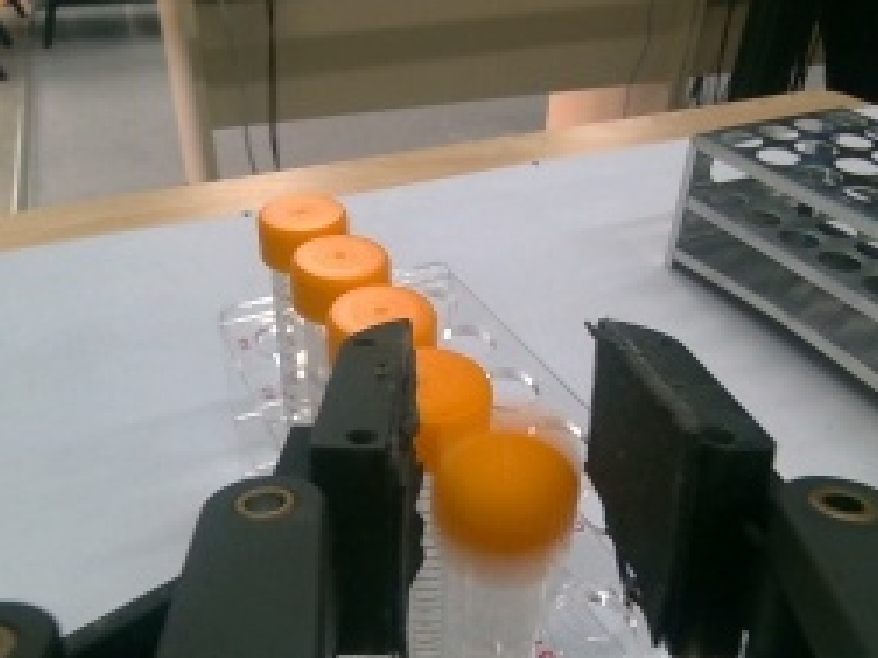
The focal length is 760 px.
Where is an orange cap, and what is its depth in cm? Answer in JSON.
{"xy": [299, 215], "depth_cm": 17.4}
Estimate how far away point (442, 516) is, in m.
0.094
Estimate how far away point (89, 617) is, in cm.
22.8
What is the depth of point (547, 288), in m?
0.388
